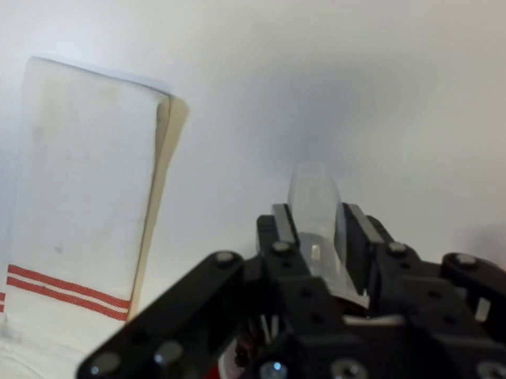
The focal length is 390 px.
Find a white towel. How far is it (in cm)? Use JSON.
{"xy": [93, 113], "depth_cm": 37.0}
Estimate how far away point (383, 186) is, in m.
0.35
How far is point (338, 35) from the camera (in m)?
0.33
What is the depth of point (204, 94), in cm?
35.8
